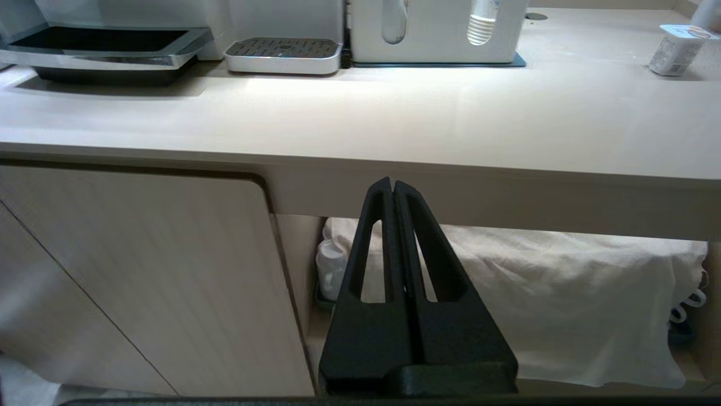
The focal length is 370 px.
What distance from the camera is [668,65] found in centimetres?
58.4

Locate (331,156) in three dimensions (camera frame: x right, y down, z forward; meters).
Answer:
(-0.036, -0.060, 0.430)

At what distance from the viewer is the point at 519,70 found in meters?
0.614

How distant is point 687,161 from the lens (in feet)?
1.375

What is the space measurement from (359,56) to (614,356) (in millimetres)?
755

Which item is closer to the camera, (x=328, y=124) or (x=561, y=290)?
(x=328, y=124)

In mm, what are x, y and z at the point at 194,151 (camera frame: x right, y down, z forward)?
(-203, -67, 440)

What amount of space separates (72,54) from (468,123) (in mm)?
567

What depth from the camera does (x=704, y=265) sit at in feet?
2.411

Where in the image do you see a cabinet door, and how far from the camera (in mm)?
[141, 282], 648 mm

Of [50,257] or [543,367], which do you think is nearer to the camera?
[50,257]

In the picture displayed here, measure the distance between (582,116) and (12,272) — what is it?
100.3 centimetres

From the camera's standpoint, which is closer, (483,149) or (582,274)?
(483,149)

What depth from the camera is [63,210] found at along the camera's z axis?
535mm

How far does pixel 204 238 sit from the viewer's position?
0.541m

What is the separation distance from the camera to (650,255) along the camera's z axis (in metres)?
0.674

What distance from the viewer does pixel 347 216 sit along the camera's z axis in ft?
1.627

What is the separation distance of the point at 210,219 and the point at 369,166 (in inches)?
9.65
